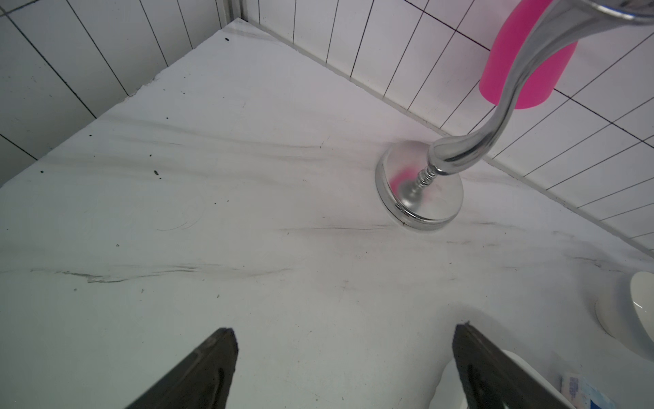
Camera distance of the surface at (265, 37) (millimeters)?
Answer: Approximately 429mm.
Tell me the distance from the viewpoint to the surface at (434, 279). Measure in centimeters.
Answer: 32.0cm or so.
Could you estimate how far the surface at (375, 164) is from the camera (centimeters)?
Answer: It's 37.6cm away.
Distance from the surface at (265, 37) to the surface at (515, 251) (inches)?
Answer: My estimate is 22.2in.
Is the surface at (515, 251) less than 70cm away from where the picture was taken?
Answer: yes
